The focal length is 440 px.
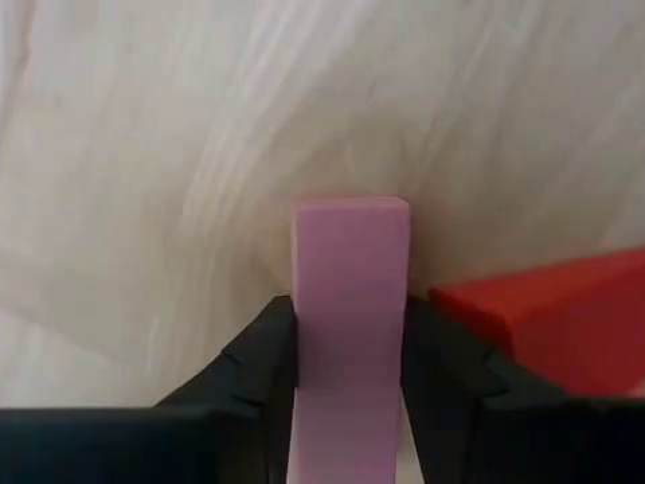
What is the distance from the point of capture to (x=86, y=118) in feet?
0.322

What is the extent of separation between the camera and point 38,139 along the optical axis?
99 millimetres

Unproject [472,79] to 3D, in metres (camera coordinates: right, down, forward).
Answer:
(0.032, -0.035, 0.096)

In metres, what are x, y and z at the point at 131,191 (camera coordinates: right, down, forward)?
(-0.046, -0.012, 0.102)

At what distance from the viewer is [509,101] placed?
9.7 cm

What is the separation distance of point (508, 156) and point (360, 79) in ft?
0.122

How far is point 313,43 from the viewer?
95 mm

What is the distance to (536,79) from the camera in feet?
0.316

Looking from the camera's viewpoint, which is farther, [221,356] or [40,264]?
[40,264]

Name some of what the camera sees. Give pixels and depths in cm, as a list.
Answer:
- red block (581,316): 8.9 cm
- pink block (351,309): 8.9 cm

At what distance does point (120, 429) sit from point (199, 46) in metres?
0.085

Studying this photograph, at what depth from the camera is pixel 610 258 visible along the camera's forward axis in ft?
0.330

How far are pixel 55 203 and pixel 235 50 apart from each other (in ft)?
0.188

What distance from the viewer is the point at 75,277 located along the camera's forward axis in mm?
107

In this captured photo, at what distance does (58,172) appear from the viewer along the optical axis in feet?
0.331

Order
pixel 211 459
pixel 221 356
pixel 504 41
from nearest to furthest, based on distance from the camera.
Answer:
pixel 211 459
pixel 221 356
pixel 504 41

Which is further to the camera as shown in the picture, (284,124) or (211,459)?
(284,124)

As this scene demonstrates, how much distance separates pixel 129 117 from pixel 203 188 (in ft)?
0.077
